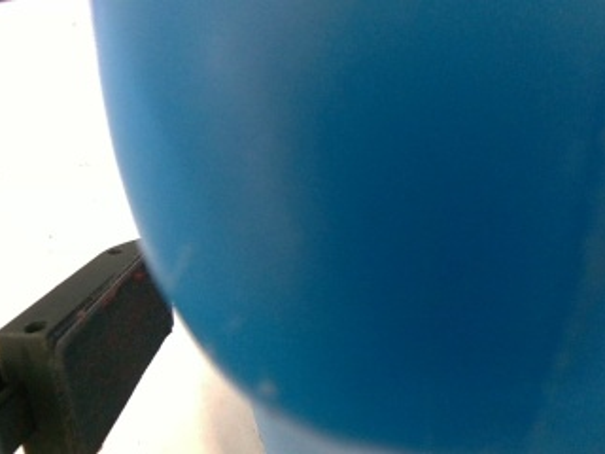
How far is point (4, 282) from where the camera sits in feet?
0.606

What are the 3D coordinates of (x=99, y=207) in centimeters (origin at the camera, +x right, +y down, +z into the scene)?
(-10.1, -1.0, 20.9)

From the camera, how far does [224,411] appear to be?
15.5cm

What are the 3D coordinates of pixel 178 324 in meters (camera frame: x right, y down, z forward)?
(-0.052, 0.041, 0.175)

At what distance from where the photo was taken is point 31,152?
0.756ft

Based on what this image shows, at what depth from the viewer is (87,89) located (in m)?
0.262

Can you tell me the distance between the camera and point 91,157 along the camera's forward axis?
0.748 ft

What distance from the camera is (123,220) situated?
0.205 meters

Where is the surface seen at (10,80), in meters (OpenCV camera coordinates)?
(-0.185, -0.093, 0.267)

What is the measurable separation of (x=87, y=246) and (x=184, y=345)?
0.229ft

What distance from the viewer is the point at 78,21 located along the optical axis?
30.8 centimetres

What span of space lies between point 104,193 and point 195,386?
0.112 m

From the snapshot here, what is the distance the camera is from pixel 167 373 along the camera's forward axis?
16.2 cm

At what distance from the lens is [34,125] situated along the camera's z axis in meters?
0.243
